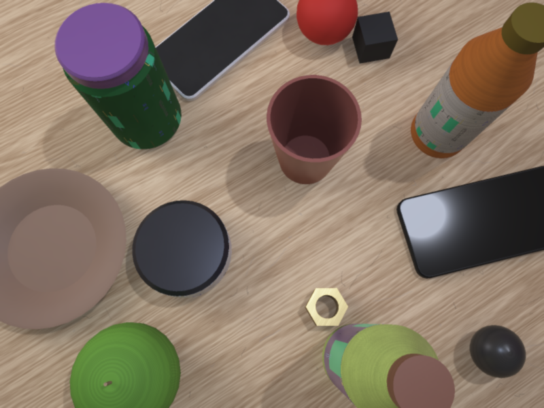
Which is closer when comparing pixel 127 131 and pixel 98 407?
pixel 98 407

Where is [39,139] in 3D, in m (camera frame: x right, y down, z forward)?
(-0.234, -0.065, 0.455)

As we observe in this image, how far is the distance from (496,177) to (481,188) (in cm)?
1.9

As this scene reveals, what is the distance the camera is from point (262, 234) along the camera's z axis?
0.43 m

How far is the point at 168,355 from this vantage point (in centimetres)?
35.2

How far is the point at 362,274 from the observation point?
0.42 metres

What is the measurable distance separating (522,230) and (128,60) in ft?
1.23

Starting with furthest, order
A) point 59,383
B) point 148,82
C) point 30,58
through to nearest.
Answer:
point 30,58 → point 59,383 → point 148,82

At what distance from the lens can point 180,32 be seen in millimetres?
477

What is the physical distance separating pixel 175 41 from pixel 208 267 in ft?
0.81

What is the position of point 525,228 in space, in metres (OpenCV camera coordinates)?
(0.238, 0.023, 0.423)

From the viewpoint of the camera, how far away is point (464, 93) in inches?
13.53

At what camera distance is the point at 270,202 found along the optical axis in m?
0.44

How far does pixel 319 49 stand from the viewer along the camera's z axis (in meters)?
0.48

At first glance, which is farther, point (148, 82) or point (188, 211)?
point (188, 211)

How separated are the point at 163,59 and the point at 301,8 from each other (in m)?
0.15

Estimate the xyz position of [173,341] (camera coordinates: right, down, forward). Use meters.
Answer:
(-0.088, 0.123, 0.406)

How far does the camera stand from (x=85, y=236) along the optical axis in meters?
0.43

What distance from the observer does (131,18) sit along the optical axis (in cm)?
33.6

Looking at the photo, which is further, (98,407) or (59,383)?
(59,383)

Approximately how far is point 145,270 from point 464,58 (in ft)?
1.00

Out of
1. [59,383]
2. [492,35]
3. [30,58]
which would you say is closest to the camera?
[492,35]

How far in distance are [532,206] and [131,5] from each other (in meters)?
0.46
